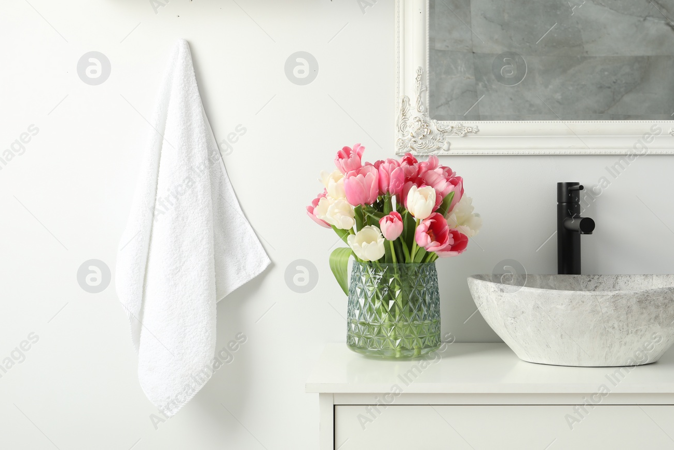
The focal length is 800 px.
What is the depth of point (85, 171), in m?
1.697
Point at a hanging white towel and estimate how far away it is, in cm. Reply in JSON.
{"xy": [181, 246], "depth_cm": 161.6}
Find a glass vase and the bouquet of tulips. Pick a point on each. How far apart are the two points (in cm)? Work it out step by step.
Glass vase: at (393, 309), depth ~ 145.1 cm
Bouquet of tulips: at (393, 211), depth ~ 145.8 cm
Gap in the image plane ~ 17.9 cm
Depth gap = 145.8 - 145.1 = 0.7 cm
Total distance = sqrt(gap in the image plane**2 + depth gap**2) = sqrt(17.9**2 + 0.7**2) = 17.9 cm
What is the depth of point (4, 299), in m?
1.689
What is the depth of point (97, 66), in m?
1.700
